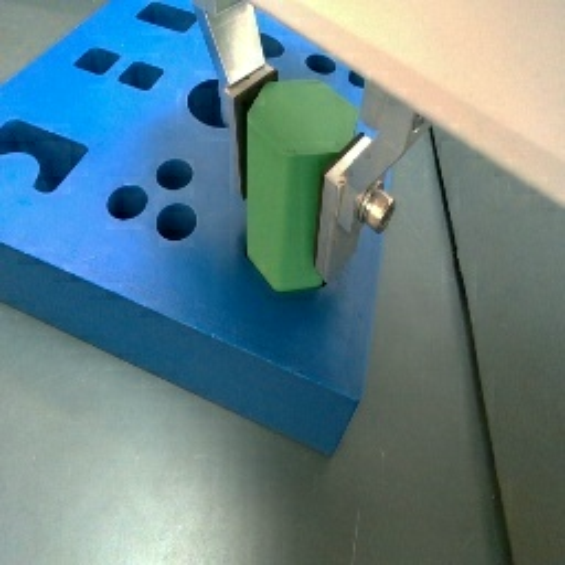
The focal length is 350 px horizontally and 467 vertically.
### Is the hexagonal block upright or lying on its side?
Upright

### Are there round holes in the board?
Yes, the board has several round holes in it.

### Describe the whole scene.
A metal gripper holds a green hexagonal block at a thick blue board with holes of various shapes. The board rests on a dark grey surface with a thin dark seam running along the right side. A pale, blurry part crosses the top right corner of the view.

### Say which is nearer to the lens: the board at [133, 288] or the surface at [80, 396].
The board at [133, 288].

